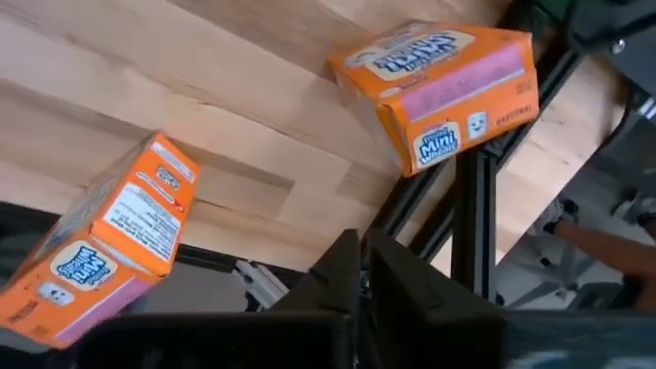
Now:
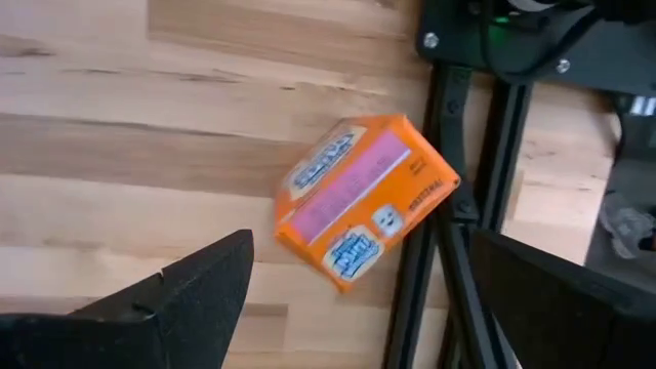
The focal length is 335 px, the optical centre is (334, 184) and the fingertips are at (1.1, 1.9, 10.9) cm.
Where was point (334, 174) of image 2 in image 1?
[444, 68]
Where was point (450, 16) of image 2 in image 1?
out of view
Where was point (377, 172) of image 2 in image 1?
[491, 80]
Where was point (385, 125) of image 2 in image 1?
[508, 39]
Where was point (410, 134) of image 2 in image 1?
[529, 56]
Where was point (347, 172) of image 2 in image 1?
[464, 70]
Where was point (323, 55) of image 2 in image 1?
out of view
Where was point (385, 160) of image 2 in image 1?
[501, 71]
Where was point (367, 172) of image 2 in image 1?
[482, 76]
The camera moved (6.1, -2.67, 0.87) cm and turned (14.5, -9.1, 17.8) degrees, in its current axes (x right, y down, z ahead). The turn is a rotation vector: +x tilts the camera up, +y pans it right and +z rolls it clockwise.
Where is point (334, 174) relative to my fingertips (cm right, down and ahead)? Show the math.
Same point in image 1: (444, 68)
Lens distortion: small
Corrected for the turn = (444, 68) rotated by (-14.5, 9.1, -17.8) degrees = (468, 117)
Disparity in x = 468 - 334 = 134 px
Pixels from centre = 468 - 334 = 134 px
Depth = (focal length · move right - pixels from centre · move ahead) / disparity = (335 · 6.1 - 134 · 0.87) / 134 = (2043.5 - 116.58) / 134 = 1926.92 / 134 = 14.4 cm
Right of the camera = (x - centre x) · depth / focal length = (334 - 334) · 14.4 / 335 = 0.0 cm
Down from the camera = (y - centre y) · depth / focal length = (174 - 184) · 14.4 / 335 = -0.4 cm
From the fingertips = (right, down, depth) - fingertips = (0.0, -0.4, 14.4) - (1.1, 1.9, 10.9) = (-1.1, -2.3, 3.5) cm
Between the fingers? no
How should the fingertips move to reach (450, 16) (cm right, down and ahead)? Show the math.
Same point in image 1: out of view, so can't triangulate
Depth ≈ 22.3 cm
Right of the camera = (x - centre x) · depth / focal length = (450 - 334) · 22.3 / 335 = 7.7 cm
Down from the camera = (y - centre y) · depth / focal length = (16 - 184) · 22.3 / 335 = -11.2 cm
From the fingertips = (right, down, depth) - fingertips = (7.7, -11.2, 22.3) - (1.1, 1.9, 10.9) = (6.6, -13.1, 11.4) cm
Between the fingers? no
